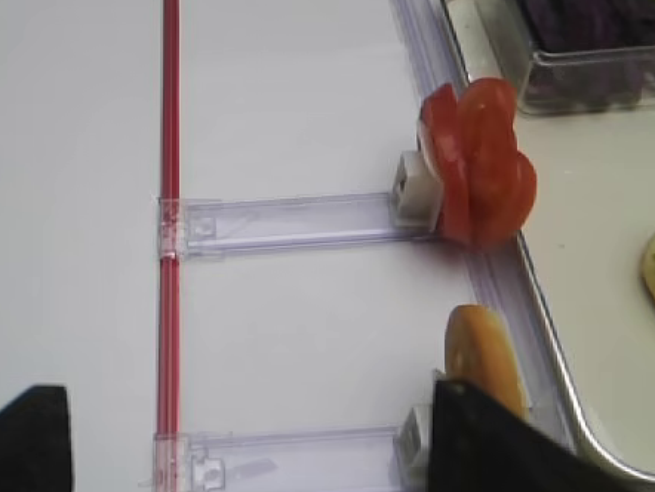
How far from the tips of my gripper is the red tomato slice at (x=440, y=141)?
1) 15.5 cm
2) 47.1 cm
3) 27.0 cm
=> 3
